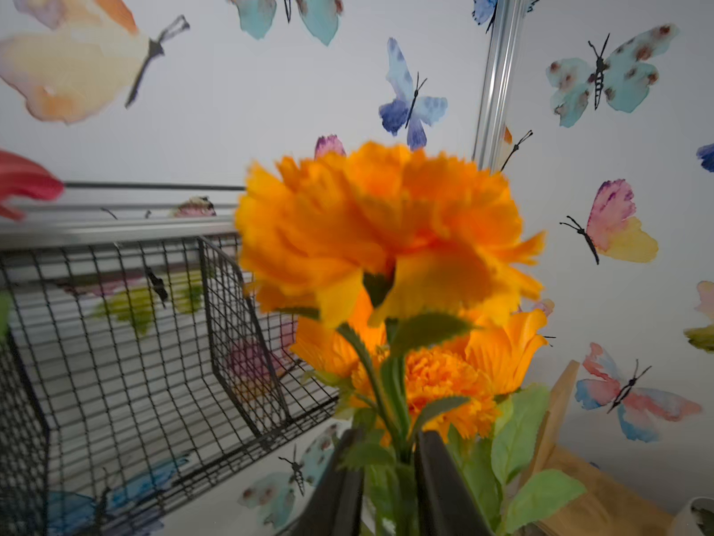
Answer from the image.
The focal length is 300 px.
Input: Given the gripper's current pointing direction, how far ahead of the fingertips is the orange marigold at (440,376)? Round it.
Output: The orange marigold at (440,376) is 6 cm ahead.
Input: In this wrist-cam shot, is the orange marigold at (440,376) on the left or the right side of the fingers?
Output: Easy: right.
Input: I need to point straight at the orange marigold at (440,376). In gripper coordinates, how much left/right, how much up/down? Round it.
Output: Shift 3 cm to the right and 3 cm down.
